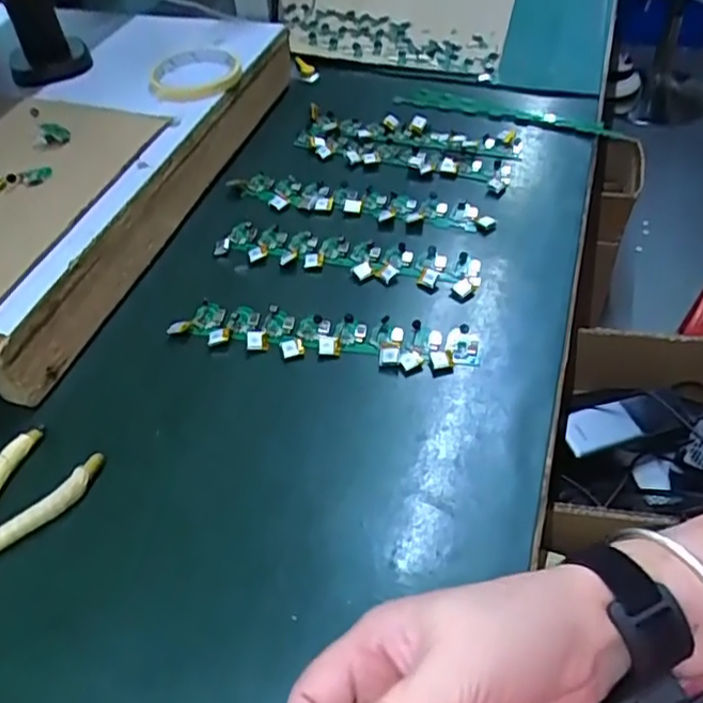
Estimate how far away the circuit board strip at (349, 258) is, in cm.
55.5
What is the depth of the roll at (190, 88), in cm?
65.0
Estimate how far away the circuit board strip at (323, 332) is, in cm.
49.5
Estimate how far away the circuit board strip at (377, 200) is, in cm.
60.6
